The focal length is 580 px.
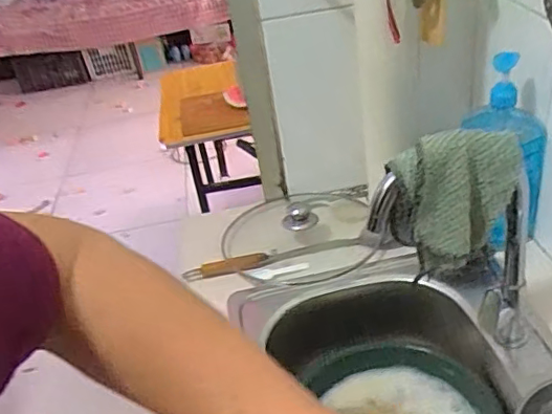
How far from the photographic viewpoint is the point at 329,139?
1219 mm

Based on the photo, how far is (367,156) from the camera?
1225mm

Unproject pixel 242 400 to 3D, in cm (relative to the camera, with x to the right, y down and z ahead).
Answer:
(-1.6, 9.6, 28.4)

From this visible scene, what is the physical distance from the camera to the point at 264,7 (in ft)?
3.08

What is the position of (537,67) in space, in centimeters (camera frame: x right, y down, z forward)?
(36.7, -19.5, 81.1)

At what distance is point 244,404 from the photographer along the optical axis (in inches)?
11.14

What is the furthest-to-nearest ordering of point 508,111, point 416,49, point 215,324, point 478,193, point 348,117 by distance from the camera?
1. point 348,117
2. point 416,49
3. point 508,111
4. point 478,193
5. point 215,324

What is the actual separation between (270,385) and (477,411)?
0.56 metres

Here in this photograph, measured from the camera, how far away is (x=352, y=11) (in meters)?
0.92

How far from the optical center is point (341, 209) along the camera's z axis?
101.4cm

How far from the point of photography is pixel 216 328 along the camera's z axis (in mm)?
311

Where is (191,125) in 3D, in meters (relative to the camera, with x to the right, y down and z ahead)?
(-0.271, -0.262, 1.919)

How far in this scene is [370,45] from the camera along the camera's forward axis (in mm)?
987

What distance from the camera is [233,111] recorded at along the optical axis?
1956 millimetres

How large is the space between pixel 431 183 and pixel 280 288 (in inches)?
14.63

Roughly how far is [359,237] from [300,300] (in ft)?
0.53

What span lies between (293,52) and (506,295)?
58.3cm

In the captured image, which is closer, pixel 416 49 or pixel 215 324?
pixel 215 324

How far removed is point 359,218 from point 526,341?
13.74 inches

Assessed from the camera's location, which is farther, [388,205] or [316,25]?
[316,25]

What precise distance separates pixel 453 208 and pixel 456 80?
63.2cm

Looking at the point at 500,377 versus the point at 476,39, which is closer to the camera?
the point at 500,377

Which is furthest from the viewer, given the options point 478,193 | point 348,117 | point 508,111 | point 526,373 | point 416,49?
point 348,117
